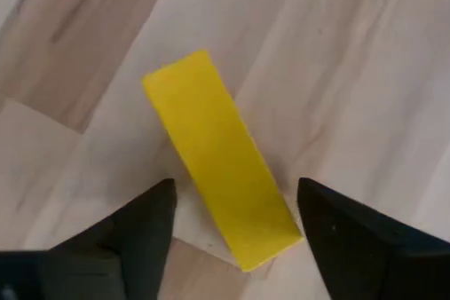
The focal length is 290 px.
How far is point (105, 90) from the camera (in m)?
0.11
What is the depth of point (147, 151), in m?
0.11
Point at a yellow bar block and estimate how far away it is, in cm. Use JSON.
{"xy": [190, 97], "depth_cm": 9.4}
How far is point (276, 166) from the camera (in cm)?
11.3
